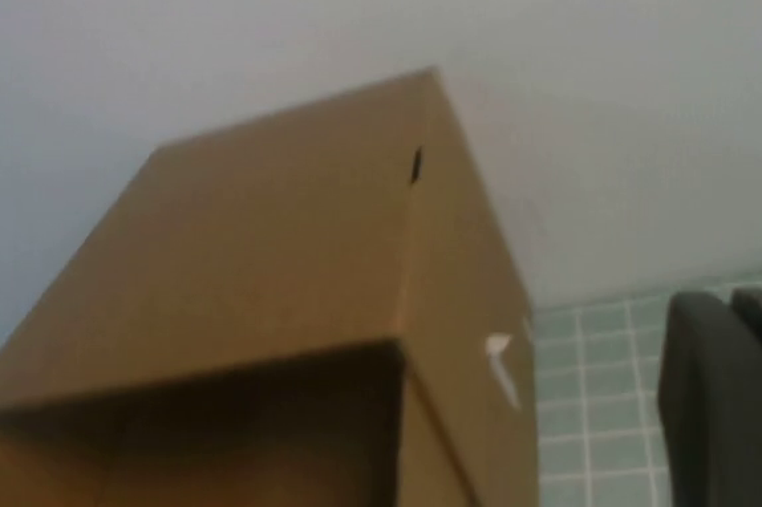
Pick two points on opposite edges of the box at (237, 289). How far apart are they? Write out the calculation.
Actual size ≈ 38.6 cm
Edge pixels: (49, 289), (522, 289)
Size in the image = 522 - 49 = 473 px
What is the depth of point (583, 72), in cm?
63.8
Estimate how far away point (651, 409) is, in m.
0.666
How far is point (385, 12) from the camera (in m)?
0.616
